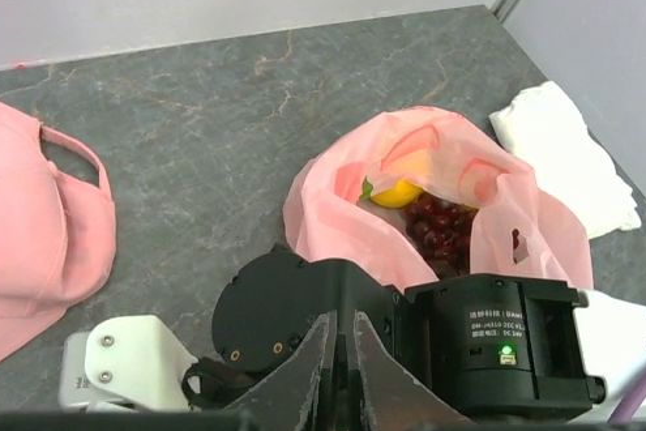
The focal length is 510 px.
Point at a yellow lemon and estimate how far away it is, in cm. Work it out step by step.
Location: (405, 192)
Opposite edges: (380, 205), (416, 186)
Apparent span = √((416 - 380)² + (205 - 186)²) = 41 px
Physical span ≈ 4.8 cm
Distance from the camera = focal length × physical span / apparent span = 510 × 4.8 / 41 = 59.7 cm
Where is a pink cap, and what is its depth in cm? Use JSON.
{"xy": [18, 237], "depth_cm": 36.8}
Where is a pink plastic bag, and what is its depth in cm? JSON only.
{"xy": [431, 146], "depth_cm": 54.5}
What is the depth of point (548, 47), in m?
0.90
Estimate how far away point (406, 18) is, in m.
0.81
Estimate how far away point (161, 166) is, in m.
0.54
